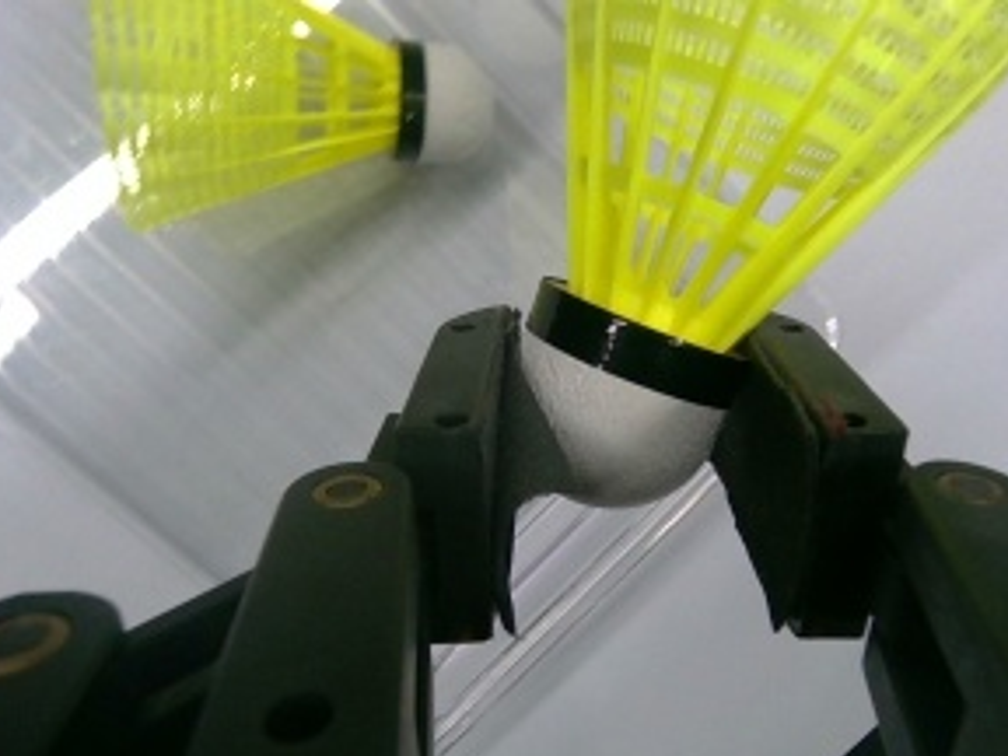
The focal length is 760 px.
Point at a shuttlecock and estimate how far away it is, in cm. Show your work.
Position in the image: (253, 96)
Endpoints: (103, 113), (491, 113)
Span in the image = 491 - 103 = 388 px
Physical span ≈ 7.8 cm
Distance from the camera = focal length * physical span / span in the image = 760 * 7.8 / 388 = 15.3 cm
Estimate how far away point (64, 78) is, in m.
0.186
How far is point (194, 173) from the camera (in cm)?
15.0
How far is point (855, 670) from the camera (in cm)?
23.6
